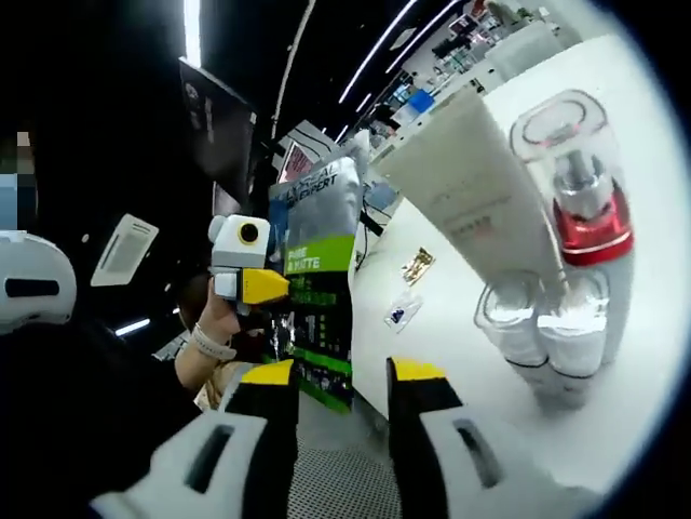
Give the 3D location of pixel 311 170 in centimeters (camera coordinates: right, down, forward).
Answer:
(-2.3, -6.4, 15.5)

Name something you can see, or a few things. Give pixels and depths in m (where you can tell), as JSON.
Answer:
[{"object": "red collar", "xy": [583, 205]}, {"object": "tall white tube", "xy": [475, 195], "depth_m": 0.073}]

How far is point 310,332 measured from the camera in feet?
0.406

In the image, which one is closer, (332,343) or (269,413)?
(269,413)

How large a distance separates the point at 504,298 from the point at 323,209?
10.6cm

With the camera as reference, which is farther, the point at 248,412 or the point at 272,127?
the point at 272,127

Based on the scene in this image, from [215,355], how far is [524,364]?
357 millimetres

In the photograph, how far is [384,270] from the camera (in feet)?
1.569

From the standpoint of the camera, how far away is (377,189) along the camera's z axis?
3498 mm

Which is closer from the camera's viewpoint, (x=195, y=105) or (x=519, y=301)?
(x=519, y=301)

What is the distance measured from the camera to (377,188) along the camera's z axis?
349.7cm

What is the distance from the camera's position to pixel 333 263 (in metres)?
0.117

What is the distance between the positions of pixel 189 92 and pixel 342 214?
0.690 metres

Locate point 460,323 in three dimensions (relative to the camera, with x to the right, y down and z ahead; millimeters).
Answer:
(130, 73, 220)

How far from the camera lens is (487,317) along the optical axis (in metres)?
0.076

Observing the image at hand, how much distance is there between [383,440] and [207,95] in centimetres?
74.8

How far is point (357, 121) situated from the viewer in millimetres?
4994

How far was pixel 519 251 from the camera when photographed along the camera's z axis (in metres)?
0.073
